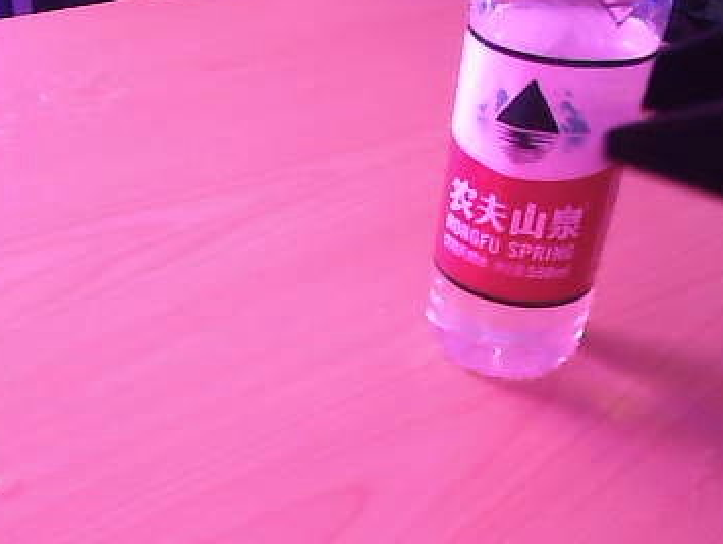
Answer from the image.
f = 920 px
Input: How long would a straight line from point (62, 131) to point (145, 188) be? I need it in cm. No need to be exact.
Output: Roughly 10 centimeters in a straight line.
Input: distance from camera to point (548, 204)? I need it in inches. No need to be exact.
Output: 13 inches or so.
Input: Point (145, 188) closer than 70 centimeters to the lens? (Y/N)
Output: Y.
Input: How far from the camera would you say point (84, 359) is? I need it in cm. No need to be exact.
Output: About 36 centimeters from the camera.
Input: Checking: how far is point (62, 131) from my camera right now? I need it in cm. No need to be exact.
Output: Its depth is about 55 centimeters.
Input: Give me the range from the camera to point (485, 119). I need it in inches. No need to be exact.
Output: It's about 13 inches away.
